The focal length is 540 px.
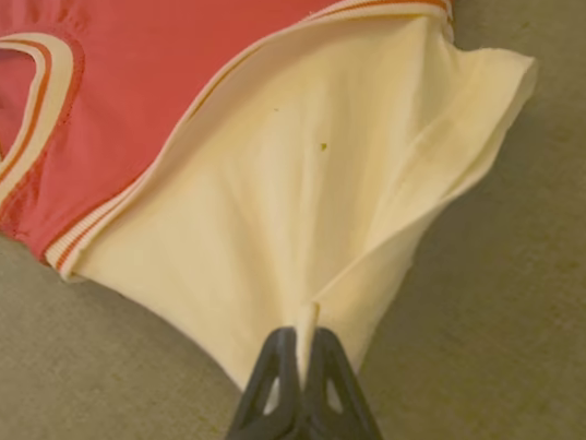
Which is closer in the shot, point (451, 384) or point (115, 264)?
point (451, 384)

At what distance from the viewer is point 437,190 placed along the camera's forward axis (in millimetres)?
145

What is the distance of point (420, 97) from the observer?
165 millimetres

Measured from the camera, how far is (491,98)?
0.159 m

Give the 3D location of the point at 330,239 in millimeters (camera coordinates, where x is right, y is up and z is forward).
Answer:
(10, -6, 144)

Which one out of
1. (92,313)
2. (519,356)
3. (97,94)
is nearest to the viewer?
(519,356)

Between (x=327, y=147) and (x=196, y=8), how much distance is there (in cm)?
12.2

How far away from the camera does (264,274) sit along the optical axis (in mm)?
149

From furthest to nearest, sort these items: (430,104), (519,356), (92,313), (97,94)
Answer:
(97,94)
(92,313)
(430,104)
(519,356)

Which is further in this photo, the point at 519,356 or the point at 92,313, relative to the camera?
the point at 92,313

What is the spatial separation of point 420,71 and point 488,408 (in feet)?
0.336

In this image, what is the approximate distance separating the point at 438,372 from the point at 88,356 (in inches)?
4.52

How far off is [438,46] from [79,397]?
16.3 cm

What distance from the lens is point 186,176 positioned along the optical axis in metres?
0.186

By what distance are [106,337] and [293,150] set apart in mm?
89

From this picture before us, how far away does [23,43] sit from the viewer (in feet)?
0.900

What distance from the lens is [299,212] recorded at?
0.502ft

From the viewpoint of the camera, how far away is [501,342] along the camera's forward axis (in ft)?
0.481

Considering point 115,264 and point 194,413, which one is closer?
point 194,413

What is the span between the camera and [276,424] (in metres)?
0.079

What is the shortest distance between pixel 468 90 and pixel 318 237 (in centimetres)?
6.6

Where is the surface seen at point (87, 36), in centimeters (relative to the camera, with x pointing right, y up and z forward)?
(-9.6, 8.6, 26.6)

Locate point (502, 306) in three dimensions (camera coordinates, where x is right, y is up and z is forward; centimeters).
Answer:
(6.1, -2.5, 15.2)
